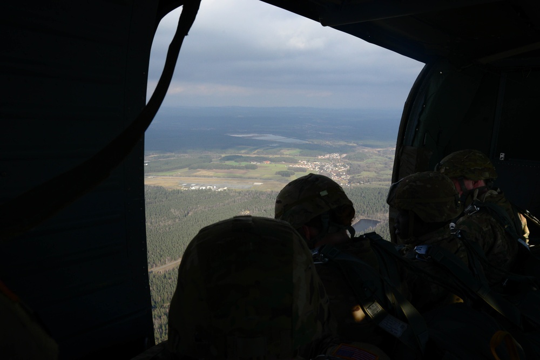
Checking: how far is the harness webbing strap at x=377, y=297 from my camera right now? Use centimetres. Roughly is fine. Write numbers in words.
One hundred fifty-eight centimetres
Between the helmet camouflage cover at x=309, y=199 and the point at x=258, y=291, which is further from where the shot was taken?
The helmet camouflage cover at x=309, y=199
How far is the point at x=137, y=270 to the helmet camouflage cover at x=309, y=199? Use centimetres. Roughly is fine. Write numbers in words.
Sixty-five centimetres
How far are the harness webbing strap at x=377, y=297 and the point at x=258, y=291 from each other? Use centimetres. Roughly is fine. Write numbers in words.
Fifty-two centimetres
Estimate the distance that separates the point at x=96, y=111 and the point at x=62, y=262. Use centimetres. Roughly is fine. Write numbers in words.
Forty-nine centimetres
What's the distance to the point at x=62, y=262 from the camera position? Use centimetres. Roughly is fine. Write numbers in words.
One hundred sixty-three centimetres
